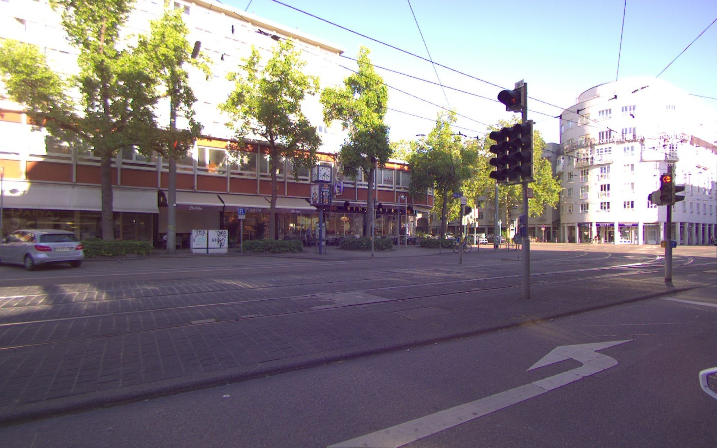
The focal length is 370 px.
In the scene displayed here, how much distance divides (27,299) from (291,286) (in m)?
4.96

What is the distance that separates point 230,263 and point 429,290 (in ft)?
40.3

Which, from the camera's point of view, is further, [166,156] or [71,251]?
[166,156]

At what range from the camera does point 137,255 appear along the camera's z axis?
19.0 metres

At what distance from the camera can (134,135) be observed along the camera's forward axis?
1980 cm

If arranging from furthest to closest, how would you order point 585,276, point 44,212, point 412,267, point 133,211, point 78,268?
point 133,211, point 44,212, point 78,268, point 412,267, point 585,276

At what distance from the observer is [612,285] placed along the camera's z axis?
360 inches

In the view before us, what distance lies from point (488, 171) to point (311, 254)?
15.4 meters

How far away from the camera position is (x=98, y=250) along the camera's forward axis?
717 inches

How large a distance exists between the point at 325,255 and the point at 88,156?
16.0 m

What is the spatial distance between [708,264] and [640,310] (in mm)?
12564

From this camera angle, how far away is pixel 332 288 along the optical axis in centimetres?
845

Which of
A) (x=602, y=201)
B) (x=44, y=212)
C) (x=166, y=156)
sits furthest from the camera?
(x=602, y=201)

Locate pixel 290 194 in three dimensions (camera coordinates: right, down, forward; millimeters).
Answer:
(-5772, -2556, 30039)

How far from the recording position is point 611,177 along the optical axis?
192 feet

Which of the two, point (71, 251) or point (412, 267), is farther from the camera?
point (71, 251)

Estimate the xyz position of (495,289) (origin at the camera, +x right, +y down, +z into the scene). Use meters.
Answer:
(3.15, 1.40, 8.62)

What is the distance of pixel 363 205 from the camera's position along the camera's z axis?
29347mm

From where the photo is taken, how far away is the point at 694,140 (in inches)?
2370

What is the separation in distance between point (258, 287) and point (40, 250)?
11778 mm

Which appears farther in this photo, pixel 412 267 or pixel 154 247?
pixel 154 247

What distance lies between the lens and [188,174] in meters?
25.8

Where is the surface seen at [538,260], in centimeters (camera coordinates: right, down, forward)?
(837, 151, 1736)
